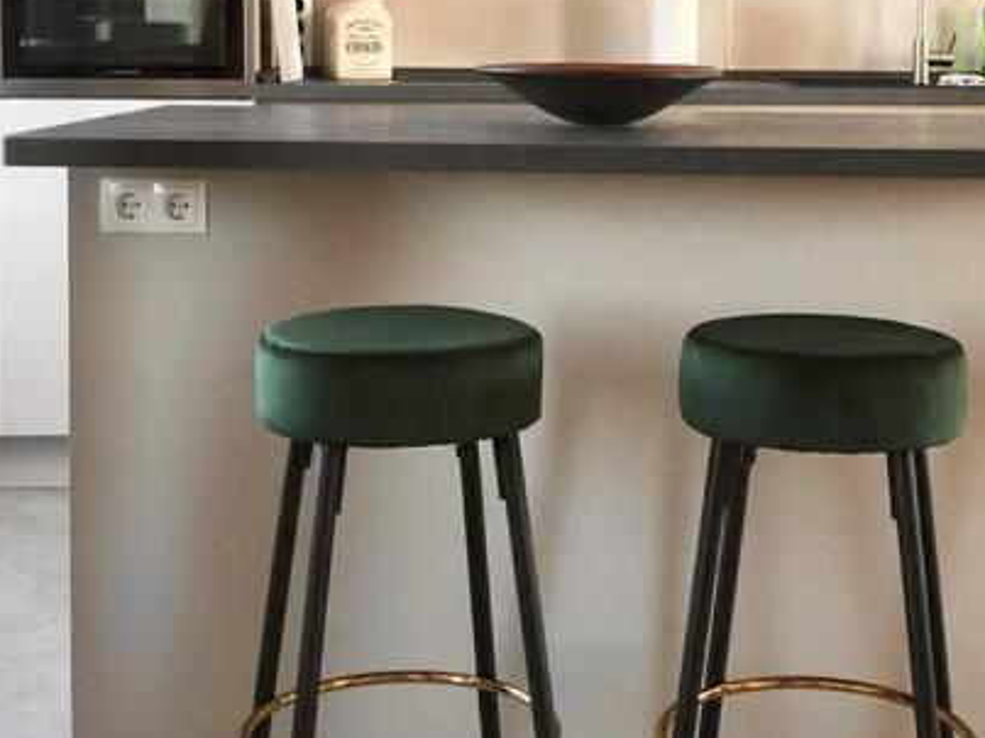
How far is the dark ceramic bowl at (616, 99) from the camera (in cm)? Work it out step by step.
Opposite edges: (486, 75), (719, 75)
Real span ~ 35.6 cm
Apparent span = 719 - 486 = 233 px
Focal length ~ 1720 px
Distance = focal length * real span / apparent span = 1720 * 35.6 / 233 = 262.8 cm
